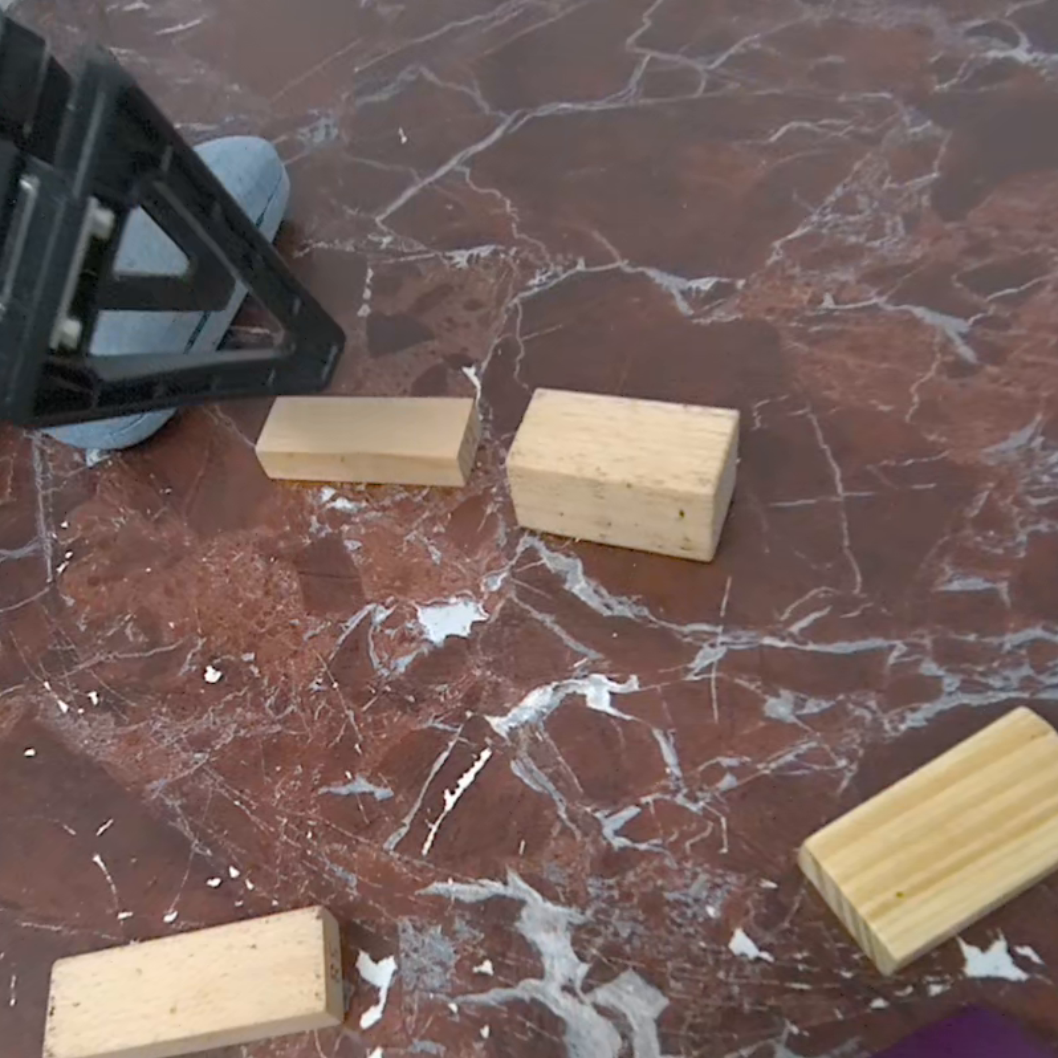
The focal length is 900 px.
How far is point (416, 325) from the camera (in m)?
0.348
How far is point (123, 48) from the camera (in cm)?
54.7
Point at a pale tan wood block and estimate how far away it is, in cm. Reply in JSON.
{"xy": [618, 470], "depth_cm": 25.0}
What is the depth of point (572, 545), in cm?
27.8
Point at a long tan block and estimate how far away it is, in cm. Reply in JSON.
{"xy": [963, 834], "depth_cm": 19.5}
